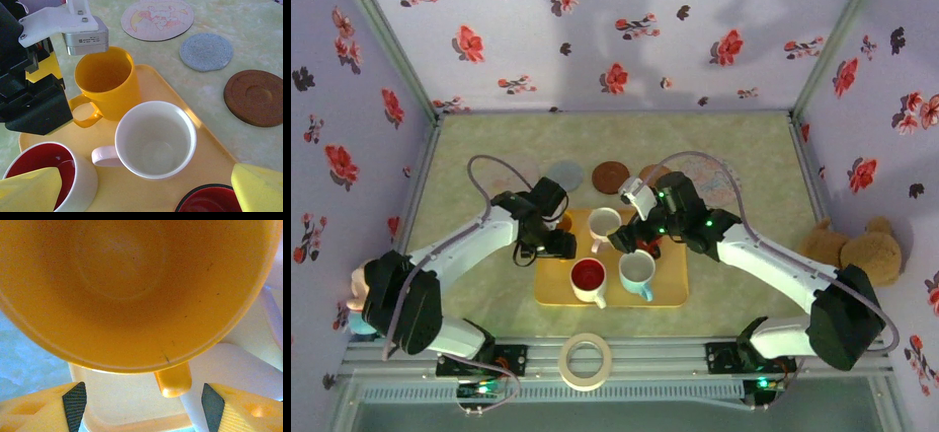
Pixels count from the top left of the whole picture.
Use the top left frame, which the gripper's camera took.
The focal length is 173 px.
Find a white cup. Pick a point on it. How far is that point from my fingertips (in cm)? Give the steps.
Where the fingertips would meet: at (145, 173), depth ≈ 9.3 cm
White cup: at (154, 139), depth ≈ 26.1 cm
Forward = object depth - fingertip depth = 26.1 - 9.3 = 16.8 cm
Right of the fingertips ≈ 1.7 cm
Down from the fingertips ≈ 1.4 cm
Total distance = √(forward² + right² + down²) = √(16.8² + 1.7² + 1.4²) = 16.9 cm
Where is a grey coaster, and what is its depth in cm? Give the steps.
Pixel: (206, 51)
Opposite edges: (179, 52), (233, 52)
Size in pixels = 233 - 179 = 54 px
Real size ≈ 10.6 cm
Depth = focal length × real size / size in pixels = 173 × 10.6 / 54 = 34.0 cm
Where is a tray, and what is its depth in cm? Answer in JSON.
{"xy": [208, 146], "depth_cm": 26.1}
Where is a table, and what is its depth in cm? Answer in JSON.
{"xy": [247, 26], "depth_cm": 38.3}
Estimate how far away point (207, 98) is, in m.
0.305
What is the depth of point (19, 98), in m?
0.146
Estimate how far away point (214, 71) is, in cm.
33.2
